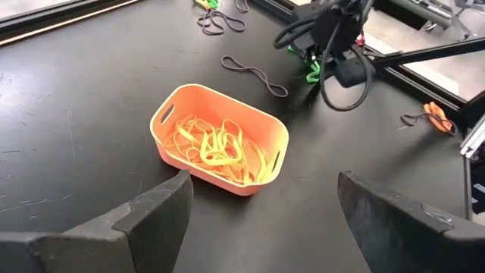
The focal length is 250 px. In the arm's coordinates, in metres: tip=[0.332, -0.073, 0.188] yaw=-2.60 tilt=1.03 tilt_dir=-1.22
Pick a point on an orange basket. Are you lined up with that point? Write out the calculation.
Orange basket: at (194, 99)
Going straight down, the gripper lands at: (201, 262)
Error right in the picture ≈ -0.034 m
Error up in the picture ≈ 0.191 m
Picture right, in the arm's axes = (cos(yaw), sin(yaw)) = (cos(-2.60), sin(-2.60)) = (-0.857, -0.516)
Picture up, in the arm's axes = (-sin(yaw), cos(yaw)) = (0.516, -0.857)
Move = error right × picture right + error up × picture up = -0.034 × (-0.857, -0.516) + 0.191 × (0.516, -0.857) = (0.128, -0.146) m
Target = tip + move = (0.332, -0.073) + (0.128, -0.146) = (0.460, -0.219) m
Length of the move = √(0.128² + (-0.146)²) = 0.194 m
Lined up (within 0.02 m)? 0.194 ≥ 0.02, so no
